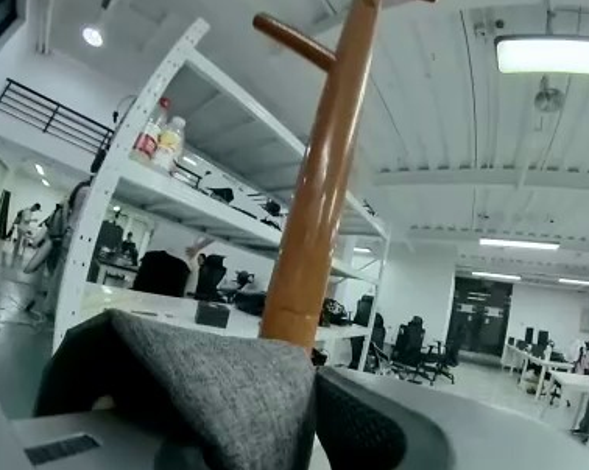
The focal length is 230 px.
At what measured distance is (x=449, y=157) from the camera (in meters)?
2.194

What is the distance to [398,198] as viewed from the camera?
3326mm

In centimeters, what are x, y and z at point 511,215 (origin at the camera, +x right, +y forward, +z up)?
(314.2, 264.7, 32.9)

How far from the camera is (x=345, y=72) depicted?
0.477ft

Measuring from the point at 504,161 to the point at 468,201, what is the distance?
0.999 meters

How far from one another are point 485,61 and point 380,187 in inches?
75.88

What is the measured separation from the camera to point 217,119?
0.932 m

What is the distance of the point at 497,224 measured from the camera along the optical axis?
3049mm

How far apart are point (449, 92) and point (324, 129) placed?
207.5cm

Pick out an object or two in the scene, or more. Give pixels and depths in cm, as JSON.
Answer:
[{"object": "pole", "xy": [329, 143], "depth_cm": 13.2}, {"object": "peg", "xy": [296, 39], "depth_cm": 16.5}]

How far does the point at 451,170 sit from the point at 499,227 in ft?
6.125

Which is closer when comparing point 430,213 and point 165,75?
point 165,75

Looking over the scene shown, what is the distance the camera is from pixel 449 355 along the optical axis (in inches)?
151.15

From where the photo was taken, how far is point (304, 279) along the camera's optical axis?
117 millimetres

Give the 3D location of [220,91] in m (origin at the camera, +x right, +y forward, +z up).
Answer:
(-0.258, 0.734, 0.497)

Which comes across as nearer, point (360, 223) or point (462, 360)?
point (360, 223)

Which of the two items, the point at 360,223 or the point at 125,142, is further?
the point at 360,223

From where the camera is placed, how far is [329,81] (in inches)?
5.82
